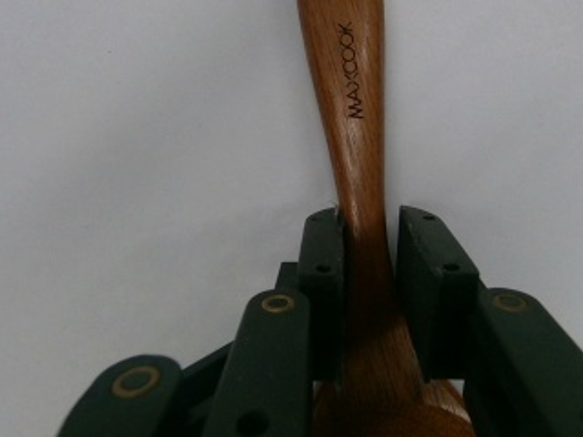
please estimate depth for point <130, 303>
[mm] 117 mm
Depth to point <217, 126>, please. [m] 0.117 m
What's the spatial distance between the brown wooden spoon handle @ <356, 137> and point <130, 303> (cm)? 7.9 cm
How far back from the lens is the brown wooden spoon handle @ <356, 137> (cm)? 9.0 cm
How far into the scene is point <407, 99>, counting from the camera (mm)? 113 mm
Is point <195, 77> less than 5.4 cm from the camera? No
